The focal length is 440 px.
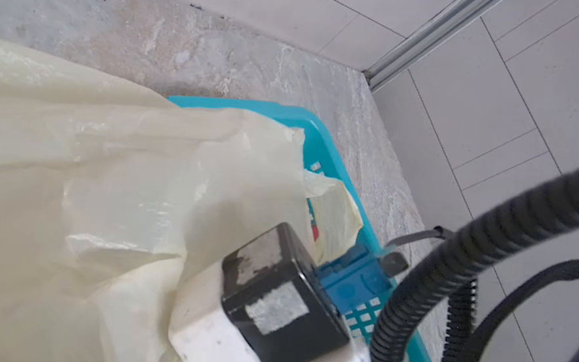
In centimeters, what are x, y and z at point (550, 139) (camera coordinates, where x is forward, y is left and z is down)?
(80.2, -36.1, -5.0)

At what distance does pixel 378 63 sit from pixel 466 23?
0.138 m

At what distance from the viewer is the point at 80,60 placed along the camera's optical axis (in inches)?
15.86

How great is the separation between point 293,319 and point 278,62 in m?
0.616

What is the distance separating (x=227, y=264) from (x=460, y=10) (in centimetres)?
84.0

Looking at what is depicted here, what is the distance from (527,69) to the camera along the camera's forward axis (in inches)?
32.68

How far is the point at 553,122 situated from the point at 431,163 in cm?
17.0

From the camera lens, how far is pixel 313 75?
74.7 centimetres

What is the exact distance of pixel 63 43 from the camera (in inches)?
15.58

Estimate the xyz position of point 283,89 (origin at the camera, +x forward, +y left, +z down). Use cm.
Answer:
(66.5, 1.7, -12.0)

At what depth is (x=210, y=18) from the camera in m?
0.606

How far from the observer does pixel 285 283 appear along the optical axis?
0.100 metres

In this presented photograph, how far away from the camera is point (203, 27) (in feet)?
1.922

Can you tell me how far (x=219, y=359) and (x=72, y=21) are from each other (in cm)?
42.3

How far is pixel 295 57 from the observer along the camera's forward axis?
731 mm

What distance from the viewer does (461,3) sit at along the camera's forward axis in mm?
857

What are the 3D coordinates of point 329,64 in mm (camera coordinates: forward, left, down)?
(795, -52, -176)
